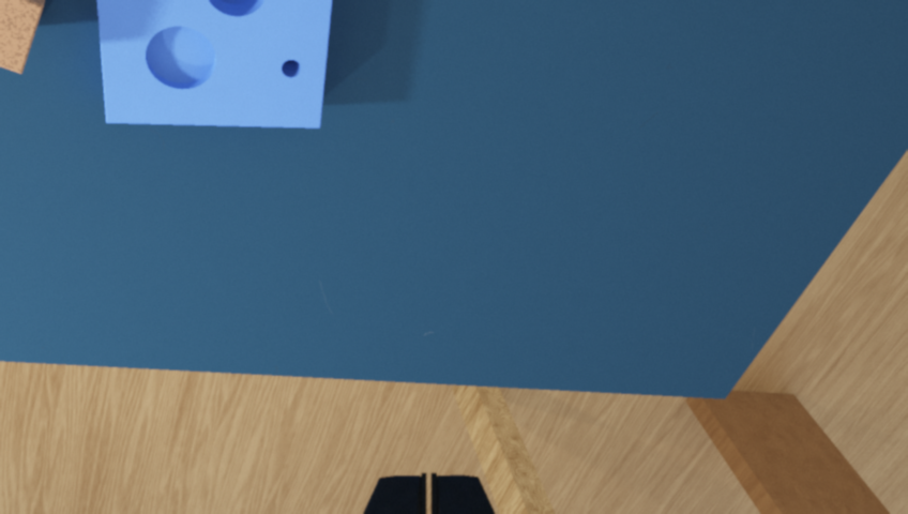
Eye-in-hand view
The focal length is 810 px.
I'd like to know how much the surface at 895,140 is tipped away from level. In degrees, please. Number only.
0
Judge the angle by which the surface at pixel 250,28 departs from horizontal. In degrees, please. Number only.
0
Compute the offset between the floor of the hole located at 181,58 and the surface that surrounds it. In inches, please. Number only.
0.3
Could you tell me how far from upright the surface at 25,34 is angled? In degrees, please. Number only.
89
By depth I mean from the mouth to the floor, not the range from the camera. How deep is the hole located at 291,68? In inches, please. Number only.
0.7
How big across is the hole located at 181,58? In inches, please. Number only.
1.3
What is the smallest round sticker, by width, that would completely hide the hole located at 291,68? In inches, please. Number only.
0.4
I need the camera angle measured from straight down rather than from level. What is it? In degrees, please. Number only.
42
